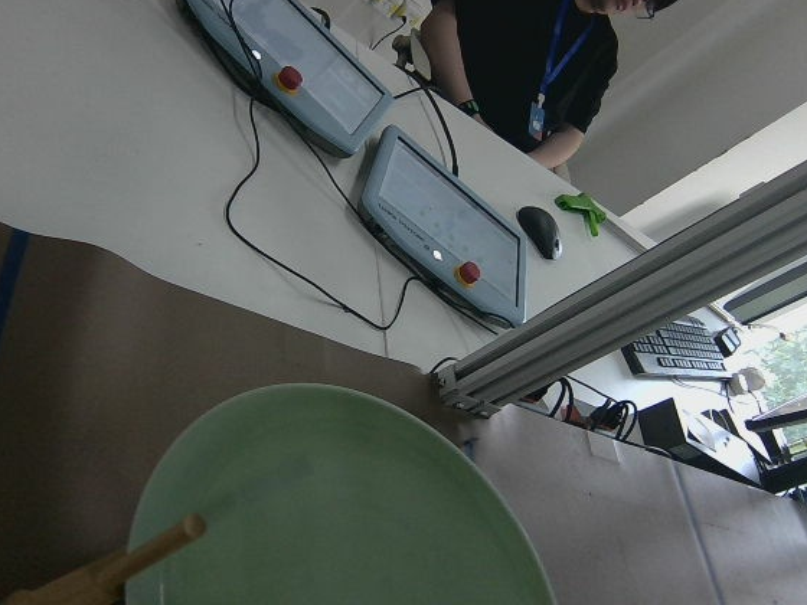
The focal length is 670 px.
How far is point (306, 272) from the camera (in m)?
0.75
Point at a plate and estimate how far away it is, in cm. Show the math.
Location: (333, 500)
Edge pixels: (143, 494), (497, 494)
Size in the image = 497 - 143 = 354 px
Real size ≈ 14.9 cm
Depth = focal length · real size / size in the image = 670 · 14.9 / 354 = 28.2 cm
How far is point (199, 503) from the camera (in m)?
0.28
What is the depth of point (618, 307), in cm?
50.5
